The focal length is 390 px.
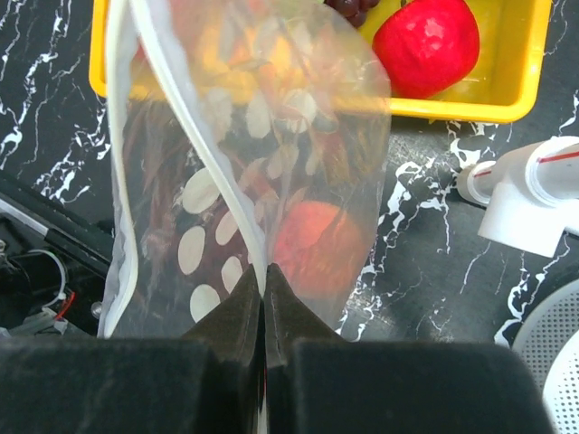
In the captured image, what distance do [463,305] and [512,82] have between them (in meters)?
0.194

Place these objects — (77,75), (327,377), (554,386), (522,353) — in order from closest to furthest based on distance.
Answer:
(327,377) < (554,386) < (522,353) < (77,75)

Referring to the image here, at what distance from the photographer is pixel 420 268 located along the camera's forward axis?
374 millimetres

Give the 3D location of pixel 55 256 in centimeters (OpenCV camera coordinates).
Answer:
(-26.0, 4.4, 41.9)

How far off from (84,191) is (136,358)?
45.4 centimetres

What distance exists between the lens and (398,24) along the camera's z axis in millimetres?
298

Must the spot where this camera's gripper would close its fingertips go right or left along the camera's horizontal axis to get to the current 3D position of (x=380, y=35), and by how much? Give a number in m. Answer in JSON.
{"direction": "right", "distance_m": 0.082}

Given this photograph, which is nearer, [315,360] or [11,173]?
[315,360]

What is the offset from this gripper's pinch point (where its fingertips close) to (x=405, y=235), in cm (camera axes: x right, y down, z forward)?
(11.9, -0.3, 22.6)

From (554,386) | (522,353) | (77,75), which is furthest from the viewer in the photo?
(77,75)

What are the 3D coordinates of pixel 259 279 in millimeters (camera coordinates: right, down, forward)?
(-9, 19, 121)

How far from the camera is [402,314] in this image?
379 mm

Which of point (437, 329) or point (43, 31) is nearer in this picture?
point (437, 329)

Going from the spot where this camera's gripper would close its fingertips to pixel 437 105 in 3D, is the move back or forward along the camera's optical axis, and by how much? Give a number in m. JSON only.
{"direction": "forward", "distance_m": 0.155}

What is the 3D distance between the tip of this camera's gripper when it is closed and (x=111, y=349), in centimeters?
11.6

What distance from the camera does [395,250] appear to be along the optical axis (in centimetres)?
37.6

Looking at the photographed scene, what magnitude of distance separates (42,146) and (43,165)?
22 millimetres

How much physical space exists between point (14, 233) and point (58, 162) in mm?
103

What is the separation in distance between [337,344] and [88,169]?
45.9 cm

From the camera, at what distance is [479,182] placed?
0.991ft

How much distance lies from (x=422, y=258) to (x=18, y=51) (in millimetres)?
497

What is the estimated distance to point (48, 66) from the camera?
42.7 cm

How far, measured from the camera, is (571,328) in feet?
1.072

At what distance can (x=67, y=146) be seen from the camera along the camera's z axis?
0.429 metres

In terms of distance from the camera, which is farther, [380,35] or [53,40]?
[53,40]

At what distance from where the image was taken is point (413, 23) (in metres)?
0.293

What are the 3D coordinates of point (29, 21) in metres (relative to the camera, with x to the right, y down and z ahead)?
(-0.296, -0.223, 0.428)
